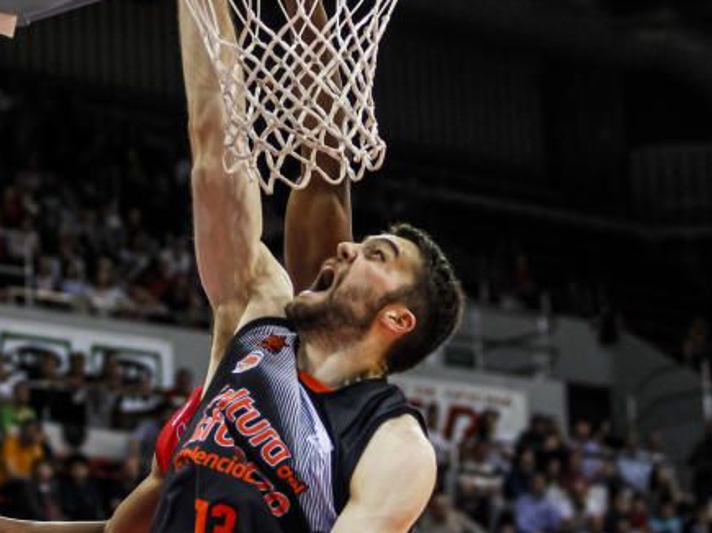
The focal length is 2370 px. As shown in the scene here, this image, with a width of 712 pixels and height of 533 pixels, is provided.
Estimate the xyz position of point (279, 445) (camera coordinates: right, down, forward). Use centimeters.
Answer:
(-14, 33, 441)

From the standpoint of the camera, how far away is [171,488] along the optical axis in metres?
4.49

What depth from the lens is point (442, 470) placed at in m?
19.2

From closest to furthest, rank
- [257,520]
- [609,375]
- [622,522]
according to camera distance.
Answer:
[257,520] < [622,522] < [609,375]

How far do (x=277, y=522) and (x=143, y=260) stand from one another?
17209 millimetres

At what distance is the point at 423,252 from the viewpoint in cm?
461

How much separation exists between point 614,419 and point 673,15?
18.8 ft

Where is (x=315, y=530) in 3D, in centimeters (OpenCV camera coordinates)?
(-8, 49, 437)

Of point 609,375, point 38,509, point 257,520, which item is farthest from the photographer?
point 609,375

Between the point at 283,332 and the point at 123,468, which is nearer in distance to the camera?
the point at 283,332

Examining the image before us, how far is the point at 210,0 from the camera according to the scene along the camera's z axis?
5386mm

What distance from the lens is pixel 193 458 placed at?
14.7 ft

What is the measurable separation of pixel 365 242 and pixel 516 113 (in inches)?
1010

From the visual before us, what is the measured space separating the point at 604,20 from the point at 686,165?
8.68 ft

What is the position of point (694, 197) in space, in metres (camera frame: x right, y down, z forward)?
(4.30, -0.88, 30.19)

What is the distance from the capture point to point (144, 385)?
60.8 ft

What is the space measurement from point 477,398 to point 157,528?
57.6 ft

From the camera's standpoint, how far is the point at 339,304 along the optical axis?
15.0ft

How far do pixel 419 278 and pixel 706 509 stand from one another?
16170 mm

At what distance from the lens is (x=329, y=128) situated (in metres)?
5.29

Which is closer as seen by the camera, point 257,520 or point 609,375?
point 257,520

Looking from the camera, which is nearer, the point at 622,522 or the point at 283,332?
the point at 283,332

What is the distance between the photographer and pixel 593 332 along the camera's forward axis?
25.8 m
